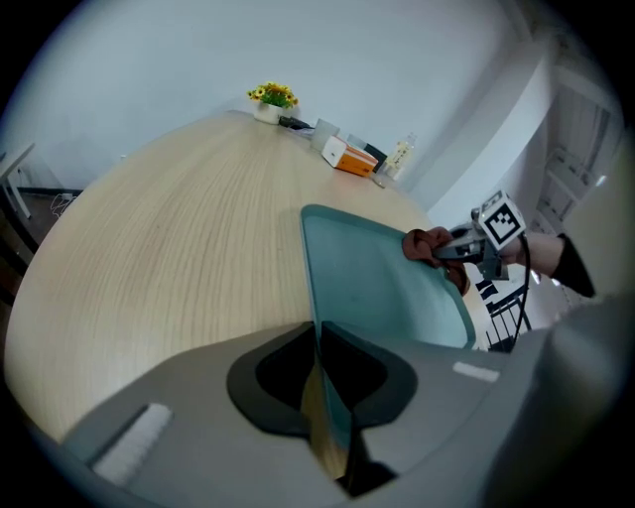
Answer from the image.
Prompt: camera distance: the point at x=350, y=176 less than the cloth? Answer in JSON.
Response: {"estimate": false}

